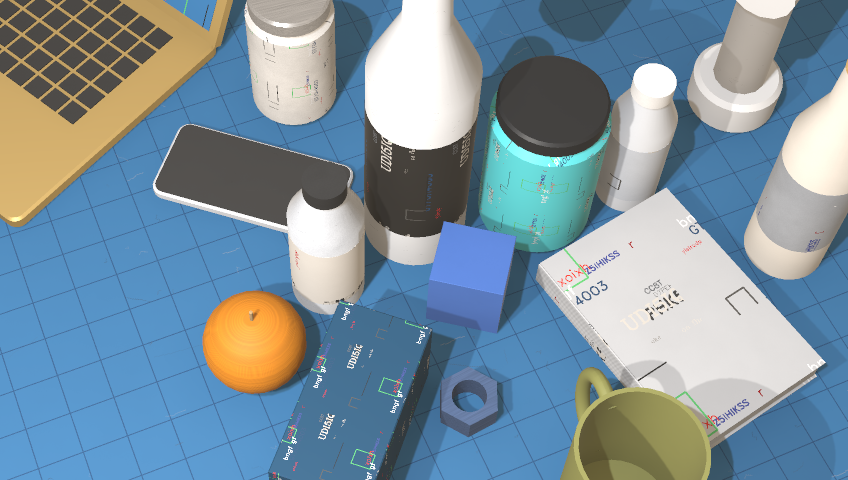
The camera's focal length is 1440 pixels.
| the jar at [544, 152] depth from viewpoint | 96.3cm. |
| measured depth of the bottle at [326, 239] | 95.5cm. |
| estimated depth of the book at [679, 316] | 102.4cm. |
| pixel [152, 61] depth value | 113.7cm. |
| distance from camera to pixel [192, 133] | 110.7cm. |
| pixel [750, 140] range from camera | 113.5cm. |
